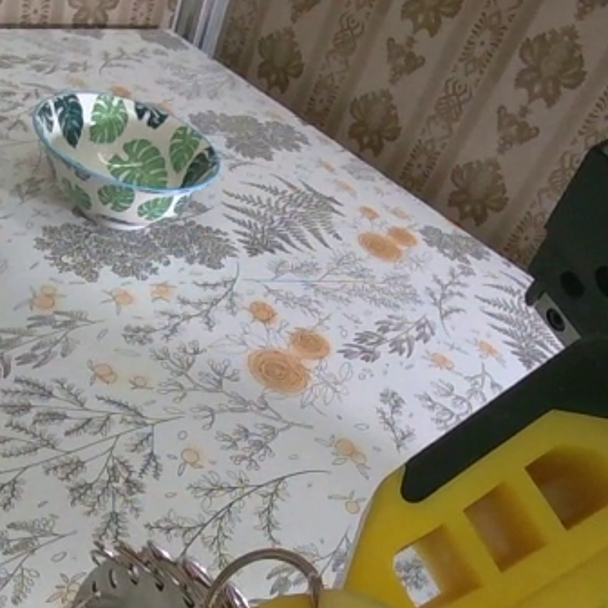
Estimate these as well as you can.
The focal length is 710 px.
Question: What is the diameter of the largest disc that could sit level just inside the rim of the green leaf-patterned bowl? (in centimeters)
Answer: 11.4

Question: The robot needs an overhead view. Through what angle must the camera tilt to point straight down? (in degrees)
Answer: 57

